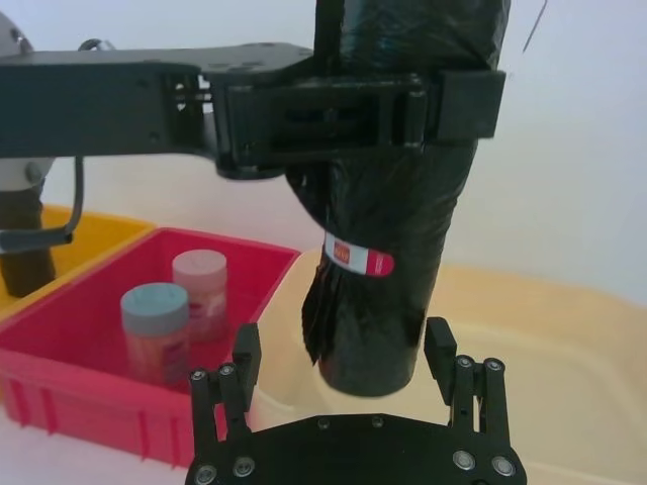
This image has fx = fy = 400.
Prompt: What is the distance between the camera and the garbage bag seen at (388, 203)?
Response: 5.3 in, roughly.

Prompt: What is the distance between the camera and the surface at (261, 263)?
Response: 18.1 in, roughly.

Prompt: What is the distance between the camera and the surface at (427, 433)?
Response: 4.2 in, roughly.

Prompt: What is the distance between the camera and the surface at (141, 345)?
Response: 11.8 in, roughly.

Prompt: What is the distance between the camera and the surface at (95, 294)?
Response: 14.7 in, roughly.

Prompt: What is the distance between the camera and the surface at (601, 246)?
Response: 19.1 in, roughly.

